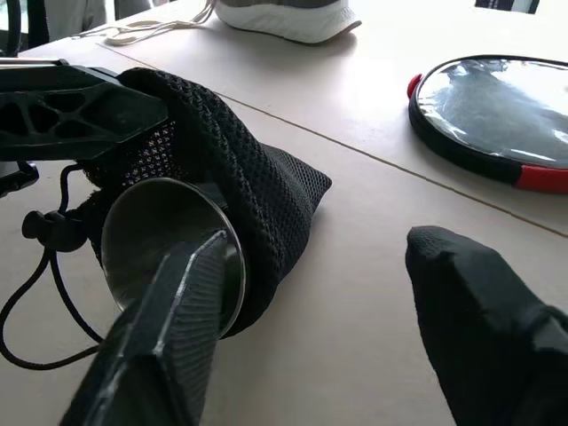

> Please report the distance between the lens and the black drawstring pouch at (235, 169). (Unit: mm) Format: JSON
{"estimate_mm": 118}
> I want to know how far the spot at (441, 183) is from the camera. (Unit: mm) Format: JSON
{"estimate_mm": 245}
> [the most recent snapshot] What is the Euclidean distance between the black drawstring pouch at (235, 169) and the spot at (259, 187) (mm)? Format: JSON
{"estimate_mm": 12}
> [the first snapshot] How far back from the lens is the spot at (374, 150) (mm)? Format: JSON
{"estimate_mm": 277}
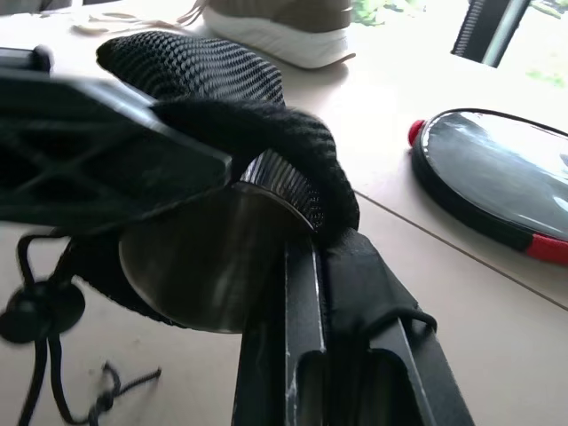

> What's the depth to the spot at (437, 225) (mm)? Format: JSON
{"estimate_mm": 247}
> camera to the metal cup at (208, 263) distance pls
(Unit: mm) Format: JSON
{"estimate_mm": 92}
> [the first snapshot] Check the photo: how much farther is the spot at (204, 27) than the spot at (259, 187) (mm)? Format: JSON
{"estimate_mm": 384}
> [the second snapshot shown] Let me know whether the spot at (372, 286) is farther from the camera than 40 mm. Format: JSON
{"estimate": true}
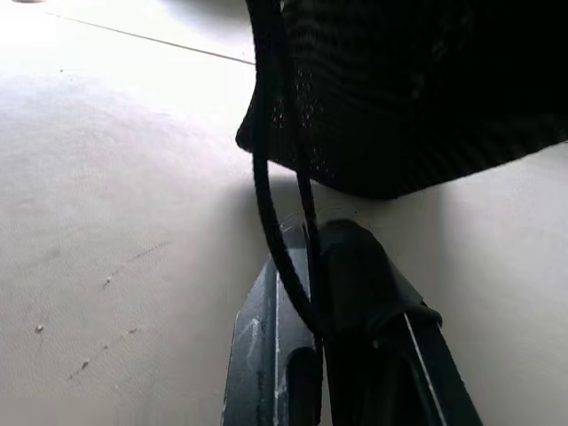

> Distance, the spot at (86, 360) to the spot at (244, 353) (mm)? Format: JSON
{"estimate_mm": 55}
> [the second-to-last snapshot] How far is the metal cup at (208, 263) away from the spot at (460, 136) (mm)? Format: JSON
{"estimate_mm": 273}
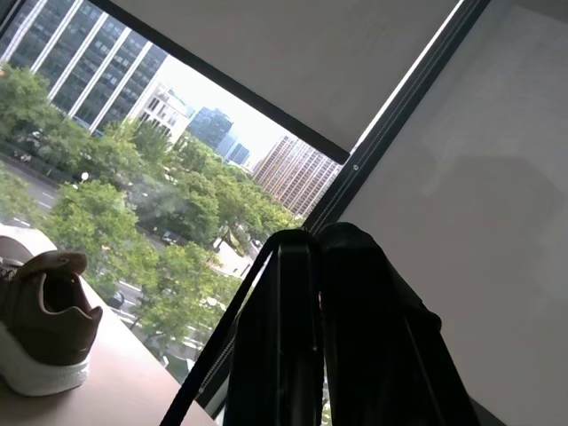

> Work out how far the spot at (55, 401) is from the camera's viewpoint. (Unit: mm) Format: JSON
{"estimate_mm": 374}
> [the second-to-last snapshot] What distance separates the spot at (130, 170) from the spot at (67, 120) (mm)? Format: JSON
{"estimate_mm": 50}
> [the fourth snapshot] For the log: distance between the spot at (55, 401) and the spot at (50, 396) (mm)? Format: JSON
{"estimate_mm": 8}
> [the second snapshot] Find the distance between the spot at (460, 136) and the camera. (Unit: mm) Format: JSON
{"estimate_mm": 292}
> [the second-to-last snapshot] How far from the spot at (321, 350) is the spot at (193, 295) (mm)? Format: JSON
{"estimate_mm": 54}
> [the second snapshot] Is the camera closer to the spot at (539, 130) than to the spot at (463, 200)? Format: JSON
{"estimate": false}
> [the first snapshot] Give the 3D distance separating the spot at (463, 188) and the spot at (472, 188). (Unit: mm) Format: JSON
{"estimate_mm": 6}
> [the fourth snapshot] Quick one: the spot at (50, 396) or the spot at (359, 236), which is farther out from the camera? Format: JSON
{"estimate": "spot at (50, 396)"}
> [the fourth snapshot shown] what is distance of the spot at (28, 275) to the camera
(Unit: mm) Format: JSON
{"estimate_mm": 388}
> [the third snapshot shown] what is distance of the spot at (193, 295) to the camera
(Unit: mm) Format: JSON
{"estimate_mm": 104}
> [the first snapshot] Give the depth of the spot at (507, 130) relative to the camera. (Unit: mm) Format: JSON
{"estimate_mm": 266}
